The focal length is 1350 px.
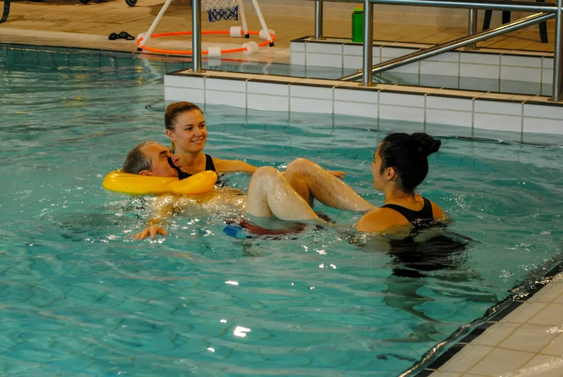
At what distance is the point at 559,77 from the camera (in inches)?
424

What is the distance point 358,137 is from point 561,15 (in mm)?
1929

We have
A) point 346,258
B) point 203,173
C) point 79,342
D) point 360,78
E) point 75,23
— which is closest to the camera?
point 79,342

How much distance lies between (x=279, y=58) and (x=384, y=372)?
1208 cm

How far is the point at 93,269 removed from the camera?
688cm

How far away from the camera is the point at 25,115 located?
1251cm

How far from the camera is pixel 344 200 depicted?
7.65m

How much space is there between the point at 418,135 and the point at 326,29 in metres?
13.8

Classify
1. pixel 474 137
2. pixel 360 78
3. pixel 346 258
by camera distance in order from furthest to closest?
pixel 360 78, pixel 474 137, pixel 346 258

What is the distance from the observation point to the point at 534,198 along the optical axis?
8.60 meters

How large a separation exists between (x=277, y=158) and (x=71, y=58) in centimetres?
768

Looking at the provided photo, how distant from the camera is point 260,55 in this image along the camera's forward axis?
17.3 meters

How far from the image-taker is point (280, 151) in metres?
10.7

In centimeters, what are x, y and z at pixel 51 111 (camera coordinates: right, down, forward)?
(-218, -72, 1279)

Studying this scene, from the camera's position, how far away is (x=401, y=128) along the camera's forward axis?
37.8 ft

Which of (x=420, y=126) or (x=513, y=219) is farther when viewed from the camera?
(x=420, y=126)

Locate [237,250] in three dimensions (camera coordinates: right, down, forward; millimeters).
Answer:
(-235, 331, 7241)

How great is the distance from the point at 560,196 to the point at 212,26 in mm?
13508

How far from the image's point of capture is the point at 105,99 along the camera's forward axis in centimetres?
1371

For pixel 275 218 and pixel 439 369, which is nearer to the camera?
pixel 439 369

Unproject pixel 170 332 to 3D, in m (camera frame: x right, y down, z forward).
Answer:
(-0.47, 0.61, 5.73)

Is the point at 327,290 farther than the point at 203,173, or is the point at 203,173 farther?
the point at 203,173

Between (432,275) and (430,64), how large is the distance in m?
9.26
